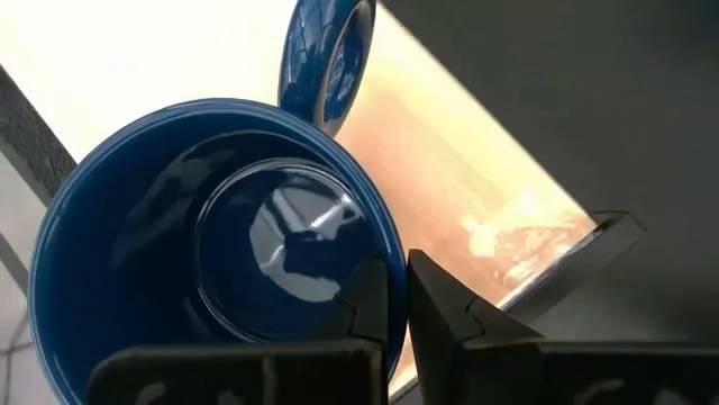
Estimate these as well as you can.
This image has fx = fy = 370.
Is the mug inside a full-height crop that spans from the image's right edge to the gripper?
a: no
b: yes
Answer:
a
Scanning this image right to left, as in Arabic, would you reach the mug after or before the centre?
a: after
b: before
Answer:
a
